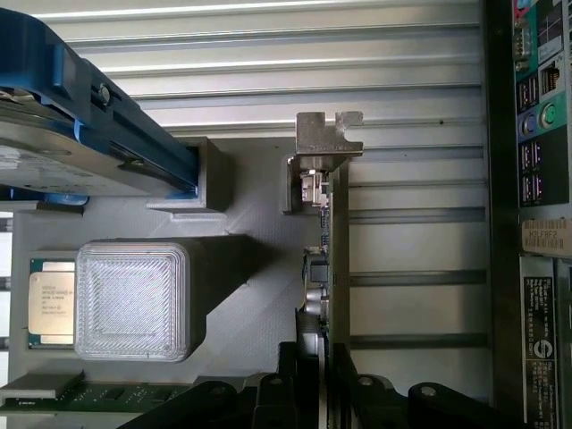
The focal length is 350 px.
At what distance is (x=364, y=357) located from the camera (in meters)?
0.221

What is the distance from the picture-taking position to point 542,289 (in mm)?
197

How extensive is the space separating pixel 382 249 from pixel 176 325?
0.168 m

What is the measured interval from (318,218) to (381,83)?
98 millimetres

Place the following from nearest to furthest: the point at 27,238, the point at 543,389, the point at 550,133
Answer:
the point at 550,133 → the point at 543,389 → the point at 27,238

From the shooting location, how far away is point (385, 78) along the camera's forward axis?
8.99 inches

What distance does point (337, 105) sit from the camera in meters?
0.229

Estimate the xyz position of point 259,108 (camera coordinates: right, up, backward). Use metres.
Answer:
(-0.017, 0.073, -0.232)

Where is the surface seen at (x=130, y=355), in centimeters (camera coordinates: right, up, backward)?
(-3.6, -3.1, -8.0)

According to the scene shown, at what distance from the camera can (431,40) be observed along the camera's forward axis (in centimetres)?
22.8

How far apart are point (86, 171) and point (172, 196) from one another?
5.4 cm

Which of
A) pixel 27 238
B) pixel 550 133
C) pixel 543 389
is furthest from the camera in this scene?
pixel 27 238

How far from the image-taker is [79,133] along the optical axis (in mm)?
92

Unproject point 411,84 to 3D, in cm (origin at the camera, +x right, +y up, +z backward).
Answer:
(8.2, 8.7, -22.7)

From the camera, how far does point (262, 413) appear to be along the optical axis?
0.087m

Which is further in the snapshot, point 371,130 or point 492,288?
point 371,130

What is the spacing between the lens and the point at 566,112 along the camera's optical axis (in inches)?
6.47

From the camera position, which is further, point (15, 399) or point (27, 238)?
point (27, 238)

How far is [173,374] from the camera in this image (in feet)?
0.718

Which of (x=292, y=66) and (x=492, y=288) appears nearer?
(x=492, y=288)

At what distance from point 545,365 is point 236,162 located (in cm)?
21.6

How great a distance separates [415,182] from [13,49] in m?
0.207
